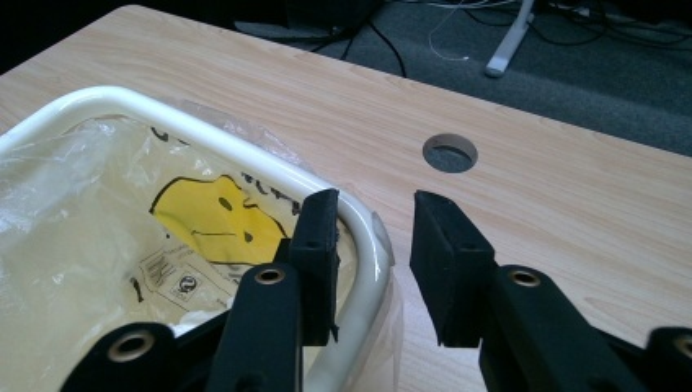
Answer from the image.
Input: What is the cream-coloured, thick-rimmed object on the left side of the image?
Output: A bin lined with a plastic bag
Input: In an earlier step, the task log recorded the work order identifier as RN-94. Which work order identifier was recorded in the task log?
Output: RN-94
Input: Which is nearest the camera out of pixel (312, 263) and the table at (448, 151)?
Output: Pixel (312, 263).
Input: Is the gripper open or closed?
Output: The gripper is open, with a gap between its two fingers.
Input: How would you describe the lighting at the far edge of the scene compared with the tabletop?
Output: The far edge of the scene is noticeably darker than the tabletop.
